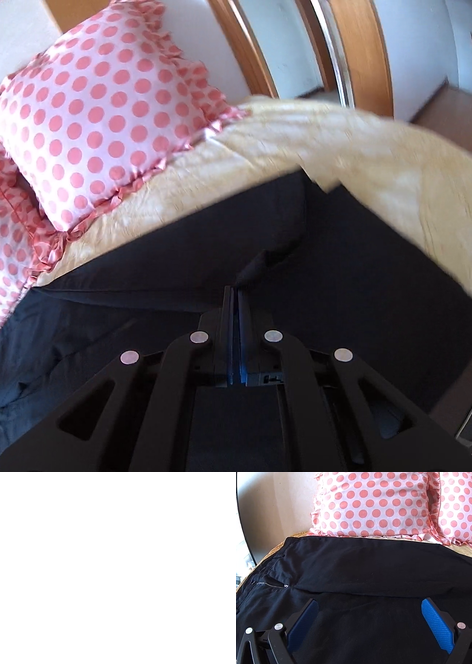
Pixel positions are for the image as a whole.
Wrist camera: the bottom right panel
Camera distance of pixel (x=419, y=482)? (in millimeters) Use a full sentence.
Pixel (x=419, y=482) appears at a camera distance of 310 mm.
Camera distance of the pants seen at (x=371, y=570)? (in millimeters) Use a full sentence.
The pants seen at (x=371, y=570) appears at a camera distance of 245 mm.
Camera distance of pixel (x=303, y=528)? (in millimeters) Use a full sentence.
Pixel (x=303, y=528) appears at a camera distance of 586 mm.
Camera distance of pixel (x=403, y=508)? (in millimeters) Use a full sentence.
Pixel (x=403, y=508) appears at a camera distance of 350 mm.
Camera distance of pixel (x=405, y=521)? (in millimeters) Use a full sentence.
Pixel (x=405, y=521) appears at a camera distance of 362 mm.
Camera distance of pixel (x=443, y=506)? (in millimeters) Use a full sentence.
Pixel (x=443, y=506) appears at a camera distance of 342 mm.
